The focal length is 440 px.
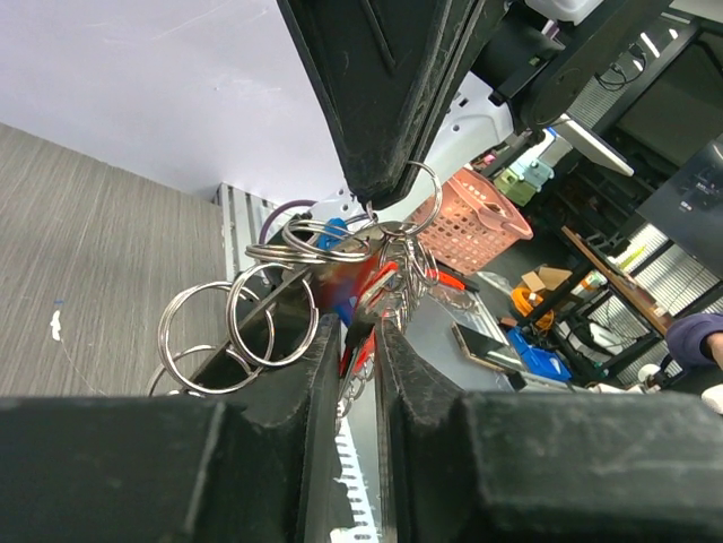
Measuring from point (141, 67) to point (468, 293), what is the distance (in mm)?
710

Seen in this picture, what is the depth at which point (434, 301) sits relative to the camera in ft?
2.699

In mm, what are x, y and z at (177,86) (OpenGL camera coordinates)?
(-246, 250, -588)

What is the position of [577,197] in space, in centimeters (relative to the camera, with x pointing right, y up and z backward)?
(218.2, 76.8, -444.5)

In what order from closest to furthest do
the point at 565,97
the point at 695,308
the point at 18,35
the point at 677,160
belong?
the point at 565,97 → the point at 18,35 → the point at 695,308 → the point at 677,160

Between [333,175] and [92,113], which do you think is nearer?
[92,113]

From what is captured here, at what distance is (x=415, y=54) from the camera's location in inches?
4.82

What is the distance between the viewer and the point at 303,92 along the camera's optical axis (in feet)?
2.116

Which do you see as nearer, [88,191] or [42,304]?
[42,304]

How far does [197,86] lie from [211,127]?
0.193 ft

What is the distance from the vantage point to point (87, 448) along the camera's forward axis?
0.105ft

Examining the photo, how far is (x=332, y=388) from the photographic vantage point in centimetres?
10.7

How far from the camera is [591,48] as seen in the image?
0.335 meters

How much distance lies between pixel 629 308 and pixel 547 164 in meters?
1.951

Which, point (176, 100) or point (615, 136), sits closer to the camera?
point (176, 100)

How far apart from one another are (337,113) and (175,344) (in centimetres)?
35.4

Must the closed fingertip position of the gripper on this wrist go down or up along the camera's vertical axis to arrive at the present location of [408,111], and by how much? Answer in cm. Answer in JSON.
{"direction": "up", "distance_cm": 6.2}

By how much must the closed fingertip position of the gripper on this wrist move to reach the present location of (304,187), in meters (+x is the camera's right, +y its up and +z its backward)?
(-0.095, 0.163, -0.600)

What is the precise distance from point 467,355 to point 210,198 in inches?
19.23

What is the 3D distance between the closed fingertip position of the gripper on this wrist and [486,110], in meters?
0.278

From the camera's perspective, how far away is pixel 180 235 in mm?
542

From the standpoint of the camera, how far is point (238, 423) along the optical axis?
0.039m

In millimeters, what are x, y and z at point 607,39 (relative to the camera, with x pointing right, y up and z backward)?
(188, 180, -336)

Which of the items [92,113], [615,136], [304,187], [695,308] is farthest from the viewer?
[615,136]

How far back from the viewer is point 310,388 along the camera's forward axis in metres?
0.084

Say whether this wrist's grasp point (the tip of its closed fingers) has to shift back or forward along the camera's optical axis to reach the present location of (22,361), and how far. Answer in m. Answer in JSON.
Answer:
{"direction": "forward", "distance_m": 0.178}

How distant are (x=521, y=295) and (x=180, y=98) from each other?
3.605 meters
